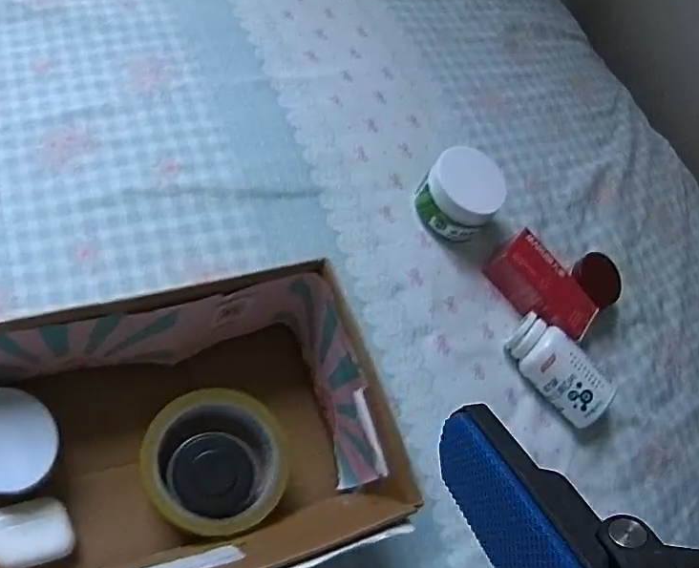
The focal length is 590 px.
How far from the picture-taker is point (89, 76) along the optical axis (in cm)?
47.0

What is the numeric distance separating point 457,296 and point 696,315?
0.319 m

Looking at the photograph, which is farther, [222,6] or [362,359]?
[222,6]

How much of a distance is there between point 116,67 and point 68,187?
13.7cm

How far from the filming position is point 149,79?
0.488m

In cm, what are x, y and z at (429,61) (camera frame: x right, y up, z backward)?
(9.5, 23.6, -60.5)

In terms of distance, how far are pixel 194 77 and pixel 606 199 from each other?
45.0 cm

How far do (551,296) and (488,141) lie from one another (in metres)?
0.181

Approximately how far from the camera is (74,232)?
1.363ft

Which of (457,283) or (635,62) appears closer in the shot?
(457,283)

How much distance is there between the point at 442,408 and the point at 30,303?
0.328 metres

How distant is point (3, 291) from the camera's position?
380 millimetres

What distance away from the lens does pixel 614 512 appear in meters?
0.464

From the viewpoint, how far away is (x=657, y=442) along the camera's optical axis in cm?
50.3

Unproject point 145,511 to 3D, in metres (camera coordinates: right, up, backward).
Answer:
(-0.129, -0.156, -0.359)

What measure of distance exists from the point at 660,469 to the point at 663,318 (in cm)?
15.8

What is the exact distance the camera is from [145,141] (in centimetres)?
46.1

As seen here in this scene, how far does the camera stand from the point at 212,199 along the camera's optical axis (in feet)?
1.521

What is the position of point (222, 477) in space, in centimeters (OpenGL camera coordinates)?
(-7.3, -12.0, -34.4)

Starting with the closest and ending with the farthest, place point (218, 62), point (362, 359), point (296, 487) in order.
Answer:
point (362, 359)
point (296, 487)
point (218, 62)

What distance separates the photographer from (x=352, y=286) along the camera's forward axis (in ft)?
1.570

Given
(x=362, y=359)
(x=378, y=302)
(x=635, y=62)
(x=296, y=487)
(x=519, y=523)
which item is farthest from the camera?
(x=635, y=62)

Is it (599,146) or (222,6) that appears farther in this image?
(599,146)
